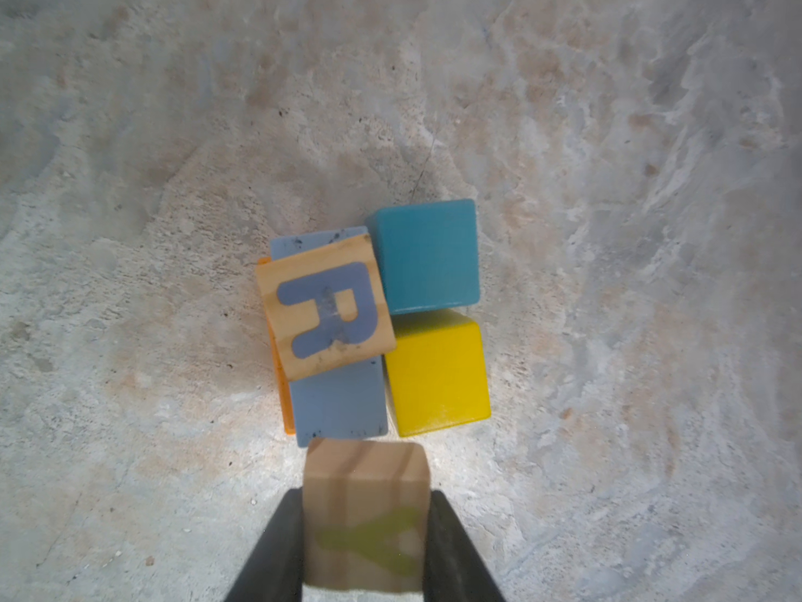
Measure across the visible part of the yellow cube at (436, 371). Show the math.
True span ~ 3.0 cm
Endpoints: (388, 378), (485, 365)
Apparent span = sqrt((485 - 388)**2 + (378 - 365)**2) = 98 px
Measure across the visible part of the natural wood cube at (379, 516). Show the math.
True span ~ 2.8 cm
Endpoints: (303, 513), (426, 518)
Apparent span = sqrt((426 - 303)**2 + (518 - 513)**2) = 123 px
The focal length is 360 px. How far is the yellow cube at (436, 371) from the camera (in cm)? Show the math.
Distance from the camera = focal length * true span / apparent span = 360 * 3.0 / 98 = 11.0 cm
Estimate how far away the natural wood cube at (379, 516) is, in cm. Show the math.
Distance from the camera = focal length * true span / apparent span = 360 * 2.8 / 123 = 8.2 cm
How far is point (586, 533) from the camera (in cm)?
15.8
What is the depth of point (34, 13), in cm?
11.7
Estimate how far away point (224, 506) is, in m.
0.144
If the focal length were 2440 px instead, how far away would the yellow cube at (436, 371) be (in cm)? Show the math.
Distance from the camera = focal length * true span / apparent span = 2440 * 3.0 / 98 = 74.7 cm
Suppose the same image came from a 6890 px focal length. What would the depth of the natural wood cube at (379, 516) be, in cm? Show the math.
Distance from the camera = focal length * true span / apparent span = 6890 * 2.8 / 123 = 156.8 cm
